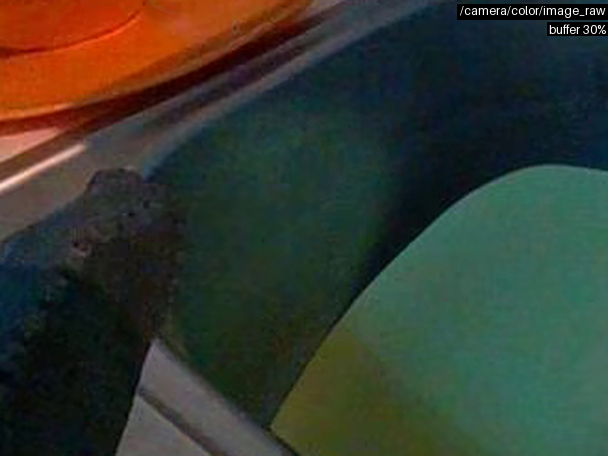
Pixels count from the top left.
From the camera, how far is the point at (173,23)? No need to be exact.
431 mm
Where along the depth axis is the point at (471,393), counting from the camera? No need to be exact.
329 mm
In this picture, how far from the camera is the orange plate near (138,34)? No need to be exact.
427 mm
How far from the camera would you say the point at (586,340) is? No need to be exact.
306 mm
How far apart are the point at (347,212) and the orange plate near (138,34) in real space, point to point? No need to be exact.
157 mm
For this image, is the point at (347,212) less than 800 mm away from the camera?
yes
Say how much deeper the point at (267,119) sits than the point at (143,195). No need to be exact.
268 mm
